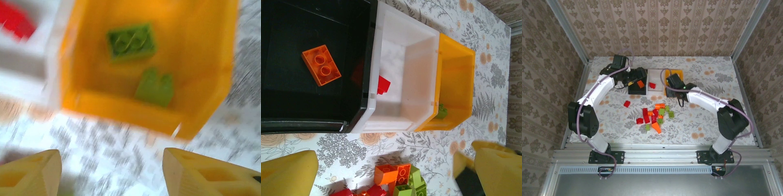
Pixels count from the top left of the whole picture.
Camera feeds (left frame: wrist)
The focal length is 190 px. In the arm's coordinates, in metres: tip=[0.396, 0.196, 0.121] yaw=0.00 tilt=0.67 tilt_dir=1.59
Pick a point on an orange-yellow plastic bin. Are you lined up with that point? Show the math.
Orange-yellow plastic bin: pixel (210, 65)
Going straight down, the gripper lands at: (112, 142)
Gap right in the picture: about 0.076 m
Gap up in the picture: about 0.059 m
Picture right, in the arm's axes = (cos(yaw), sin(yaw)) = (cos(0.00), sin(0.00)) = (1.000, 0.000)
Picture up, in the arm's axes = (-sin(yaw), cos(yaw)) = (0.000, 1.000)
Move = gap right * picture right + gap up * picture up = 0.076 * (1.000, 0.000) + 0.059 * (0.000, 1.000) = (0.076, 0.059) m
New position = tip + move = (0.396, 0.196) + (0.076, 0.059) = (0.472, 0.255) m
Length of the move = sqrt(0.076^2 + 0.059^2) = 0.096 m
Lined up (within 0.02 m)? 0.096 >= 0.02, so no
